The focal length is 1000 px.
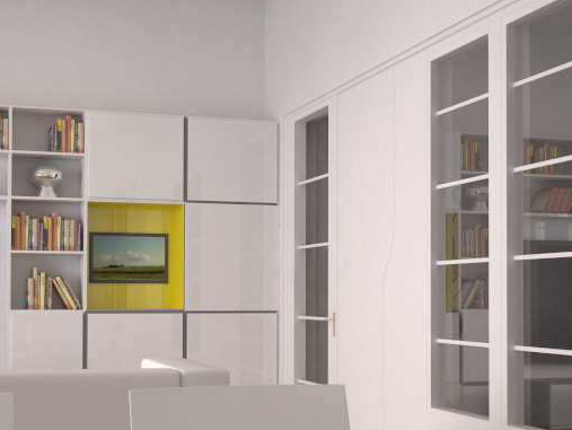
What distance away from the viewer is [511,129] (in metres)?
4.65

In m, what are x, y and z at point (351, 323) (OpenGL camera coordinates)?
(0.41, -0.69, -6.32)

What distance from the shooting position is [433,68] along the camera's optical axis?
5408mm

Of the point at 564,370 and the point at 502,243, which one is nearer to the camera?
the point at 564,370

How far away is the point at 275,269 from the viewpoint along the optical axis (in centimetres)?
772

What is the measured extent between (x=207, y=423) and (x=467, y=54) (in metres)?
3.46

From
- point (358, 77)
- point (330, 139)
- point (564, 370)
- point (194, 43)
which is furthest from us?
point (194, 43)

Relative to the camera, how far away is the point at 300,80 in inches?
290

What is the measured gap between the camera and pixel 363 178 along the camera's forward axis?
6.20 m

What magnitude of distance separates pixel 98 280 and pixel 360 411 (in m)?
2.47

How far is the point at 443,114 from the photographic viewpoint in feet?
17.5

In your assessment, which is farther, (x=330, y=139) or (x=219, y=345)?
(x=219, y=345)

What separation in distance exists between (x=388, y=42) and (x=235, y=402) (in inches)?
162

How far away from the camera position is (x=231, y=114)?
810cm

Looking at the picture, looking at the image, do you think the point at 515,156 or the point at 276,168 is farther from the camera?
the point at 276,168

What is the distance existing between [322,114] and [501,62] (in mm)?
2555

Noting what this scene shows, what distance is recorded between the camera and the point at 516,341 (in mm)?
4574

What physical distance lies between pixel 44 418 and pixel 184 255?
4.13 metres

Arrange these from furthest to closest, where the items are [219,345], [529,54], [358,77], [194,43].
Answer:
[194,43], [219,345], [358,77], [529,54]

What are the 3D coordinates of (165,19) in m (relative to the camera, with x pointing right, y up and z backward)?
(-0.95, 1.54, -7.99)

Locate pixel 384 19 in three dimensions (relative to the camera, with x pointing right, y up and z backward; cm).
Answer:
(58, 115, -599)

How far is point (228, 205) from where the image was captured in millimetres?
7635

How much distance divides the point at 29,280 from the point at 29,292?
9 cm
